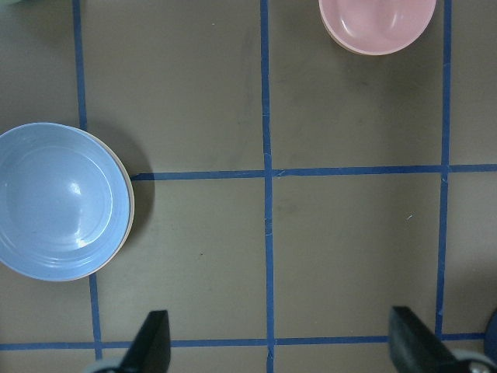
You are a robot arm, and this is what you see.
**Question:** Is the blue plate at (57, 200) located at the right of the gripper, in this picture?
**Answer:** no

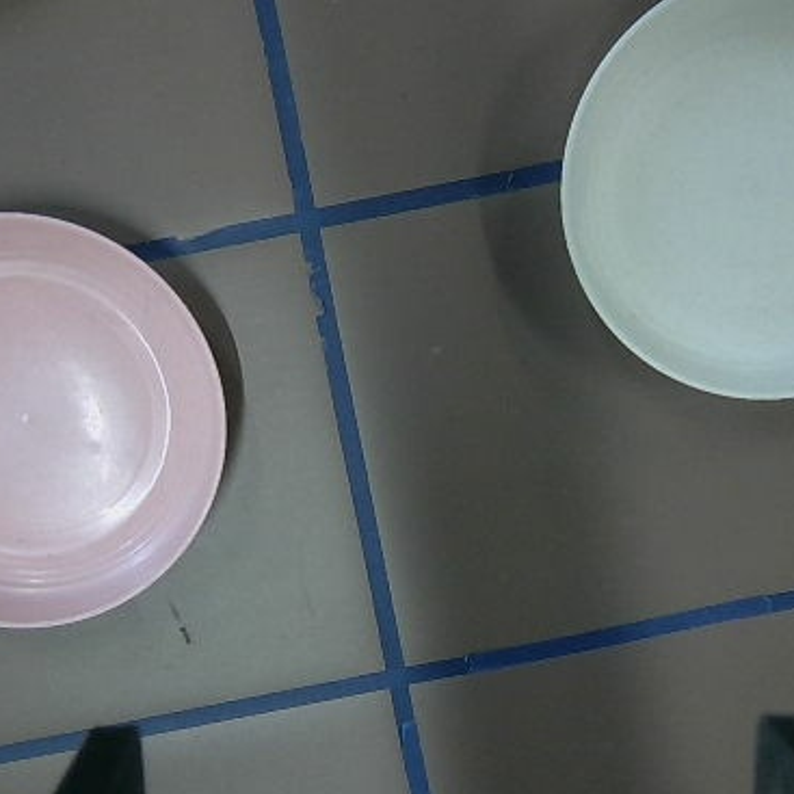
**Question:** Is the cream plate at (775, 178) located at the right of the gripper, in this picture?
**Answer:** yes

